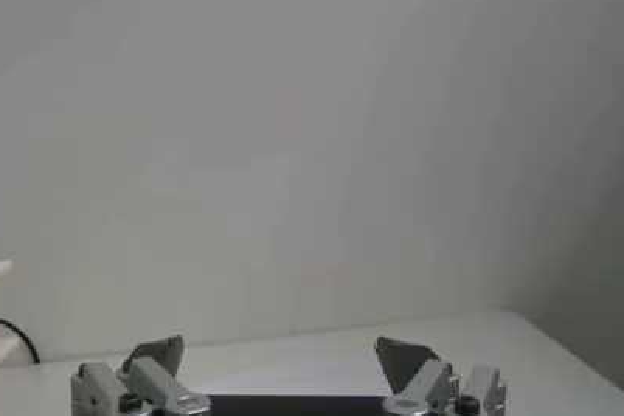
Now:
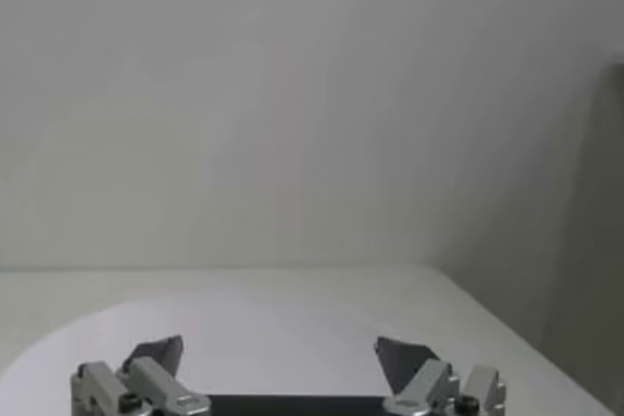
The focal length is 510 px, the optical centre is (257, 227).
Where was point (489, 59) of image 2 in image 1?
[540, 88]
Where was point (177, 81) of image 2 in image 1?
[221, 156]
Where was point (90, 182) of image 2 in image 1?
[149, 263]
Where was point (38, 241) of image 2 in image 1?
[105, 325]
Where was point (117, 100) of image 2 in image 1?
[165, 182]
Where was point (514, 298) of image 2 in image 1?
[611, 336]
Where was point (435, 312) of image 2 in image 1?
[518, 368]
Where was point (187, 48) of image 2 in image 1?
[226, 124]
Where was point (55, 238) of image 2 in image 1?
[120, 321]
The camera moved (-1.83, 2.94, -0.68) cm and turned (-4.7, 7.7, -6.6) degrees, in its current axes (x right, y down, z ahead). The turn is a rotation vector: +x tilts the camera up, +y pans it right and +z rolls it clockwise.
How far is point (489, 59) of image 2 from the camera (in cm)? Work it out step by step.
In image 1: (540, 88)
Lens distortion: small
Without the rotation = (540, 88) rotated by (4.7, -7.7, 6.6) degrees = (477, 81)
Disparity in y = 81 - 59 = 22 px
Pixels from centre = 81 - 227 = -146 px
Depth = (focal length * move down - pixels from centre * move ahead) / disparity = (510 * 2.94 - (-146) * (-0.68)) / 22 = (1499.4 - 99.28) / 22 = 1400.12 / 22 = 63.6 cm
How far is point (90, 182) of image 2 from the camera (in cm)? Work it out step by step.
In image 1: (149, 263)
Lens distortion: small
Without the rotation = (149, 263) rotated by (4.7, -7.7, 6.6) degrees = (74, 205)
Disparity in y = 205 - 182 = 23 px
Pixels from centre = 205 - 227 = -22 px
Depth = (focal length * move down - pixels from centre * move ahead) / disparity = (510 * 2.94 - (-22) * (-0.68)) / 23 = (1499.4 - 14.96) / 23 = 1484.44 / 23 = 64.5 cm
